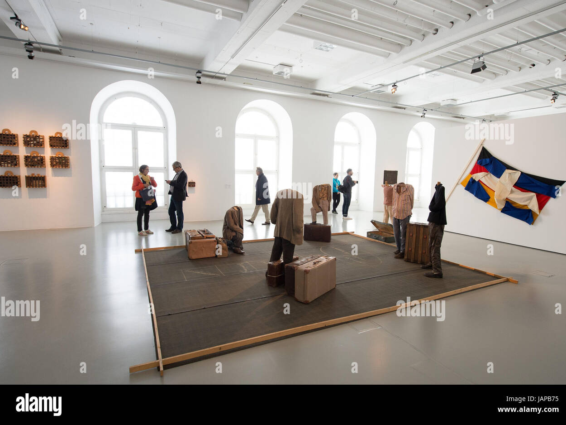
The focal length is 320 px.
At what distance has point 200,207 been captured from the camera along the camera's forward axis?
10163mm

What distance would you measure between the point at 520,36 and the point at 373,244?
5919 mm

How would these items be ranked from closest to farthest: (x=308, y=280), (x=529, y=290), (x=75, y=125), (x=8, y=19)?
(x=308, y=280) → (x=529, y=290) → (x=8, y=19) → (x=75, y=125)

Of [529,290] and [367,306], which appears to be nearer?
[367,306]

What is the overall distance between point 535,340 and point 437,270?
72.6 inches

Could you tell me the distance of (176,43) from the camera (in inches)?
325

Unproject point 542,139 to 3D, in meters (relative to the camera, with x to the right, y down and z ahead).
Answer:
(5.83, -1.63, 7.00)

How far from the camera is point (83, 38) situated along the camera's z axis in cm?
800

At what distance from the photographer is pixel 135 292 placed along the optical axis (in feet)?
13.7

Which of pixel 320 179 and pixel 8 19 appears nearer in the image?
pixel 8 19

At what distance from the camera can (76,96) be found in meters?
8.33

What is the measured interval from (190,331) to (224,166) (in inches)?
308

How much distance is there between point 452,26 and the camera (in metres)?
6.56

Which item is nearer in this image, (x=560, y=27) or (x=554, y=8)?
(x=554, y=8)

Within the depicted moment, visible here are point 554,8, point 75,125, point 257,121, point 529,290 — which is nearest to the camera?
point 529,290

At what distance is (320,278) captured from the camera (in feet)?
13.1

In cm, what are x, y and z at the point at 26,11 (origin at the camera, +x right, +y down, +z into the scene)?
(-471, -370, 586)

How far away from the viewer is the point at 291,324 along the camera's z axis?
10.7 feet

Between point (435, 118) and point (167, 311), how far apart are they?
1555 centimetres

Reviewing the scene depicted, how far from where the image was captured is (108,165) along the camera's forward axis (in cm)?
981

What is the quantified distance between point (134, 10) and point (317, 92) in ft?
21.1

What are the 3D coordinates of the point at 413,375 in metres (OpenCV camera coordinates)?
(1.05, 1.31, 2.53)

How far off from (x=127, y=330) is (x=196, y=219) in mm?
7162
